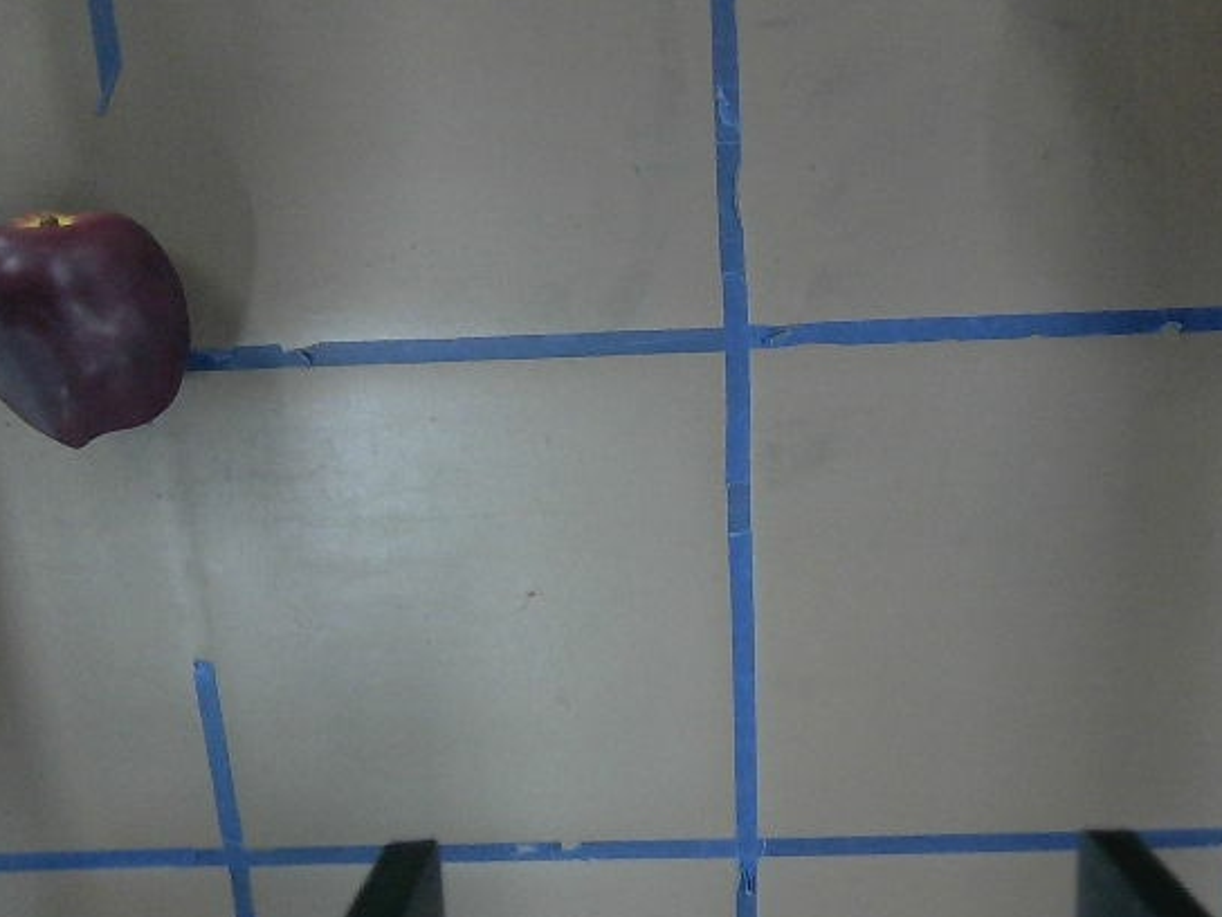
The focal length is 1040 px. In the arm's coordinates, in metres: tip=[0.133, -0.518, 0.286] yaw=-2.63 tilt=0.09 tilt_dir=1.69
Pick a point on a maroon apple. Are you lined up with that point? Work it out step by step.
Maroon apple: at (70, 304)
Spot straight below the gripper: (728, 487)
Gap right in the image: about -0.231 m
Gap up in the image: about 0.084 m
Image right, in the arm's axes = (cos(yaw), sin(yaw)) = (cos(-2.63), sin(-2.63)) = (-0.872, -0.490)
Image up, in the arm's axes = (-sin(yaw), cos(yaw)) = (0.490, -0.872)
Move = gap right * image right + gap up * image up = -0.231 * (-0.872, -0.490) + 0.084 * (0.490, -0.872) = (0.243, 0.040) m
New position = tip + move = (0.133, -0.518) + (0.243, 0.040) = (0.376, -0.478) m
Distance to move = sqrt(0.243^2 + 0.040^2) = 0.246 m
Lined up (within 0.02 m)? 0.246 >= 0.02, so no
